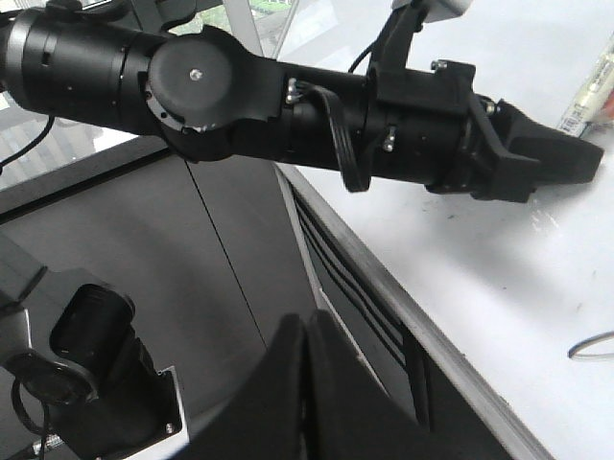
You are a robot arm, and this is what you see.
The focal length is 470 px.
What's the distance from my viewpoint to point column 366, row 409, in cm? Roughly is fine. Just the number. 7
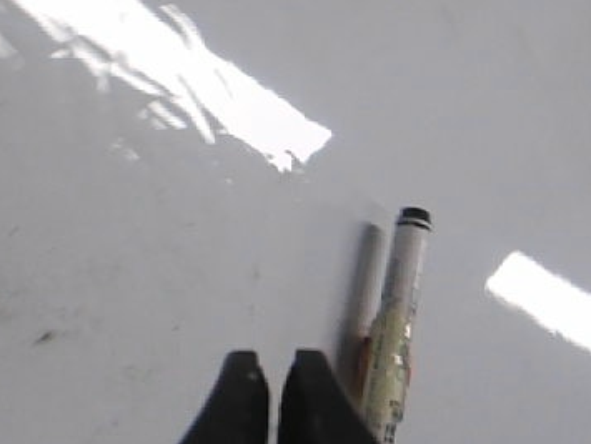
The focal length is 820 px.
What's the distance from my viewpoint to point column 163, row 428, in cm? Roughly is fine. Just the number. 28
